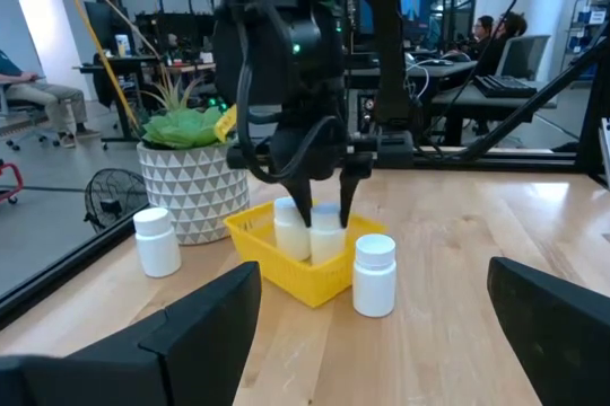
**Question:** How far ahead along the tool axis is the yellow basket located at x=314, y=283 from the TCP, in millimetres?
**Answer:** roughly 200 mm

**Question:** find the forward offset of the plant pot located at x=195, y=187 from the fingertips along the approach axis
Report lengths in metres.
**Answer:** roughly 0.325 m

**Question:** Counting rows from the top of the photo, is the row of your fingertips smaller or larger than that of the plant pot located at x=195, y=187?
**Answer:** larger

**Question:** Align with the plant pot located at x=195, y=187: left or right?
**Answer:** left

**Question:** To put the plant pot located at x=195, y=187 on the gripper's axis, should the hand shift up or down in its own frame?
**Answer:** down

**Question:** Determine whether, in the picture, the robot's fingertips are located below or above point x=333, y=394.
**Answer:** above

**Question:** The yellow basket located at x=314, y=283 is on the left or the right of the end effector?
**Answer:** left

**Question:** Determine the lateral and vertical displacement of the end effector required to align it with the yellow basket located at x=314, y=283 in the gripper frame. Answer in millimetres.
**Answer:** left by 33 mm; down by 128 mm

